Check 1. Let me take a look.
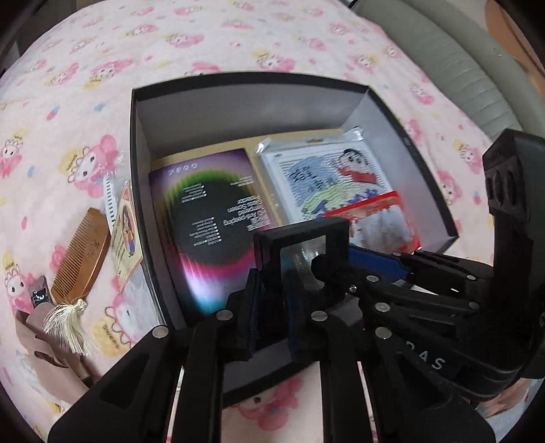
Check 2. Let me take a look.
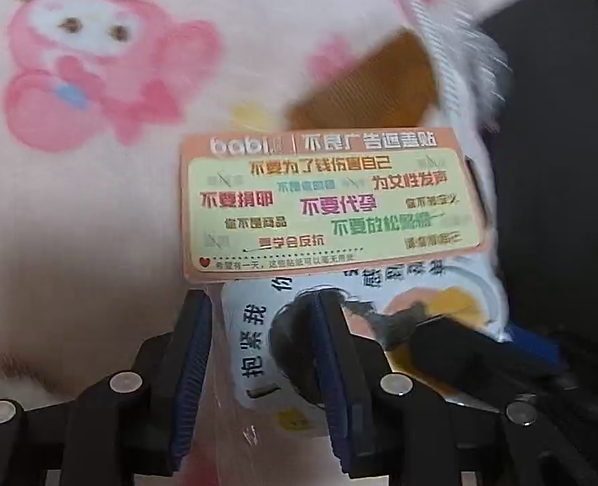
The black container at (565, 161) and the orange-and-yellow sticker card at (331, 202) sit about 0.153 meters from each other.
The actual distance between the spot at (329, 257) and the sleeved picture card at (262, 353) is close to 0.038 meters.
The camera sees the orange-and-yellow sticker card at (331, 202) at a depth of 0.145 meters.
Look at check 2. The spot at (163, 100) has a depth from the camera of 0.139 meters.
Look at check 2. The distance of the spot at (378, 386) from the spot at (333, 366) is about 0.011 meters.
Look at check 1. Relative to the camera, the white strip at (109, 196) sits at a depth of 0.179 meters.
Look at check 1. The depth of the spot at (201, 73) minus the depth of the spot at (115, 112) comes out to 0.058 meters.
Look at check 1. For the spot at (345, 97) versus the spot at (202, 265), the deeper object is the spot at (345, 97).
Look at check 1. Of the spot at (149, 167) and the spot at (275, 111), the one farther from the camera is the spot at (275, 111).
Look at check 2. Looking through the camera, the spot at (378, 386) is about 0.084 meters away.
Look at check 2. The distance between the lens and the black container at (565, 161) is 0.201 meters.
